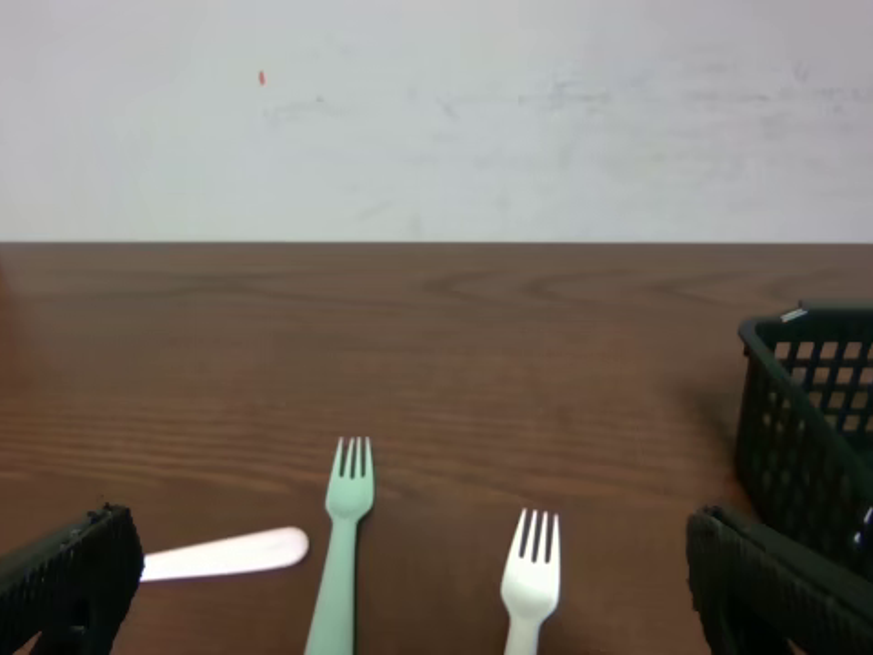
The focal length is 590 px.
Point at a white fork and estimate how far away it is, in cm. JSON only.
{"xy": [530, 574], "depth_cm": 27.6}
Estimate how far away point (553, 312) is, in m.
0.486
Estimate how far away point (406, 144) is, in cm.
56.8
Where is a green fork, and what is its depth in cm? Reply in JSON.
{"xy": [342, 548], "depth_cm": 29.1}
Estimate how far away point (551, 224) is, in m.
0.598
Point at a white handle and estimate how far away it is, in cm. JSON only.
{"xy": [230, 554], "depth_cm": 28.9}
